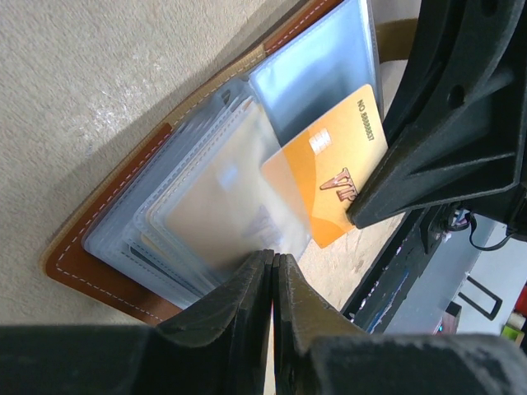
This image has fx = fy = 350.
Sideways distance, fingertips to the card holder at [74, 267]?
Left 5.7 centimetres

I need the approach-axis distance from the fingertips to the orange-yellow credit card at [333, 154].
3.4 centimetres

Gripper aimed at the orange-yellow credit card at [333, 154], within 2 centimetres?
No

